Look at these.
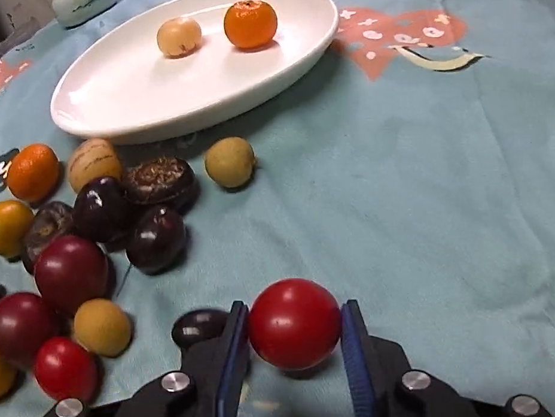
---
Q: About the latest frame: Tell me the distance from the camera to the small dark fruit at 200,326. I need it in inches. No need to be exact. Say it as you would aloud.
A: Five inches
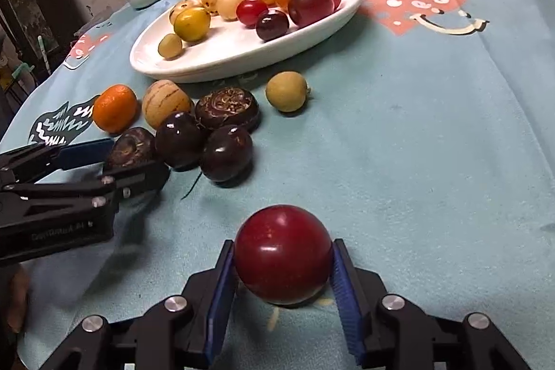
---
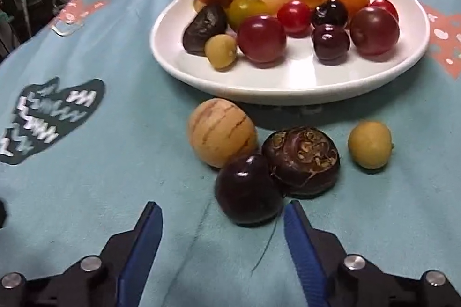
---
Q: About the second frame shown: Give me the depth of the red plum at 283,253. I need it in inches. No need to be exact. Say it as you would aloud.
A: Four inches
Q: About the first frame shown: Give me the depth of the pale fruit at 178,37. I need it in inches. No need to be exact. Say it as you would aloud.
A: Eleven inches
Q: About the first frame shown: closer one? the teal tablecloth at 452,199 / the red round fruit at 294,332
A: The red round fruit
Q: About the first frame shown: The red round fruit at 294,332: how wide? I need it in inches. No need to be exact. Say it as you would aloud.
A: One inch
